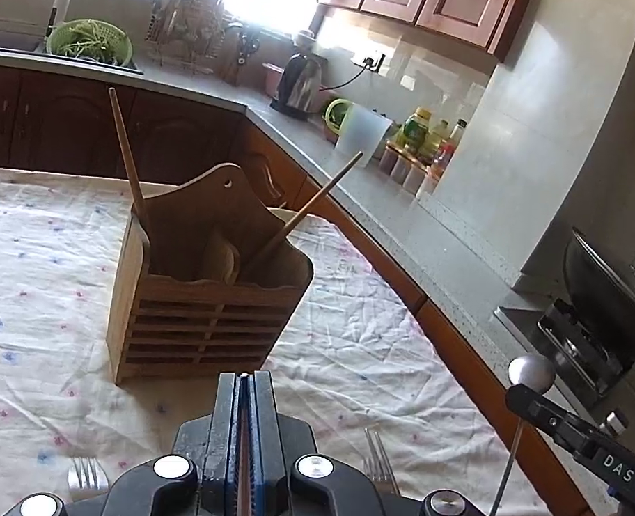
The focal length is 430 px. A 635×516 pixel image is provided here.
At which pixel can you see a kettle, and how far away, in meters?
[301, 80], 1.447 meters

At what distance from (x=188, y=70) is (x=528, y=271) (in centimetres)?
138.2

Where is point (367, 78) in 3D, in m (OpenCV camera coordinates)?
(0.237, -0.760, 1.721)

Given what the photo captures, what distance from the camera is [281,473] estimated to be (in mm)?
81

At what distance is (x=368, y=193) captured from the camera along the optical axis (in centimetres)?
100.6

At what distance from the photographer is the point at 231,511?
0.239 ft

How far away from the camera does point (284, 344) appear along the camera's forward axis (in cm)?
48.4

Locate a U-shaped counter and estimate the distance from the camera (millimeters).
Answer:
[371, 208], 911 millimeters

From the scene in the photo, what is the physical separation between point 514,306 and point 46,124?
1322 millimetres

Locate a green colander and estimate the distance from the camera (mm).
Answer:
[89, 40], 1194 mm

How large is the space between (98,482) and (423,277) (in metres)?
0.618

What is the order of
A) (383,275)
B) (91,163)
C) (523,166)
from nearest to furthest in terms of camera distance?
(383,275) < (523,166) < (91,163)

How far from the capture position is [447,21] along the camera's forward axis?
1048 millimetres

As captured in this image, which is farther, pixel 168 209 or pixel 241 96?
pixel 241 96

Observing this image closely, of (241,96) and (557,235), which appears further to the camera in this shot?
(241,96)

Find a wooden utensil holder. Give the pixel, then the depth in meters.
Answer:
(205,299), 0.319 meters

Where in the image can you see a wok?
(608, 292)

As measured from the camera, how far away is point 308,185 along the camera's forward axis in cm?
104.0

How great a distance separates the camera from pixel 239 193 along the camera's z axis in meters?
0.357

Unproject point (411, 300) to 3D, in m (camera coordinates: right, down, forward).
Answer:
(0.172, 0.075, 0.764)

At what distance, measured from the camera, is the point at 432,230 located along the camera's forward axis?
3.285 feet

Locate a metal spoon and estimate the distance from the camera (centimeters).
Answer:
(530, 372), 26.1 centimeters

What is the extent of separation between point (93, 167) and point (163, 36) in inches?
23.85
